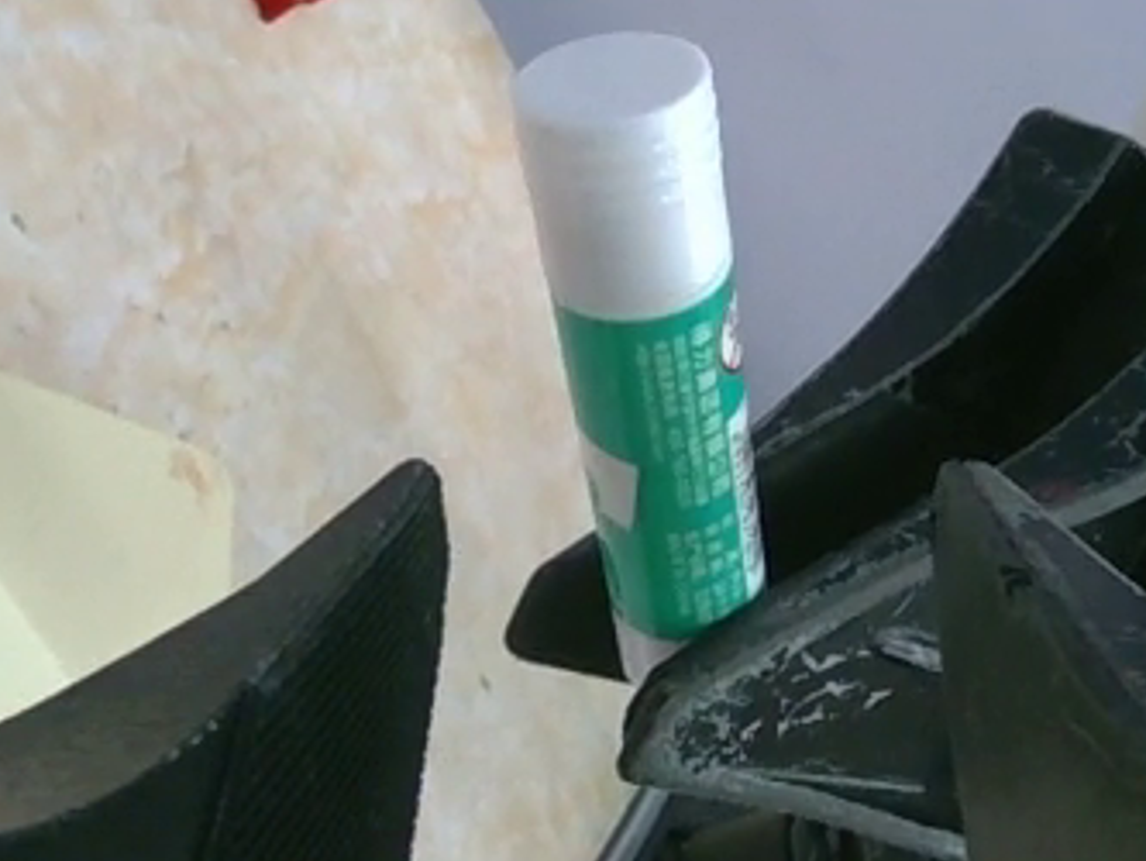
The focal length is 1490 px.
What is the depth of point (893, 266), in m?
0.830
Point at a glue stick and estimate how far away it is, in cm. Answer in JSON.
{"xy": [610, 98], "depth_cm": 14.2}
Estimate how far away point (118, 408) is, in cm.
45.6
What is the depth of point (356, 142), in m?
0.633
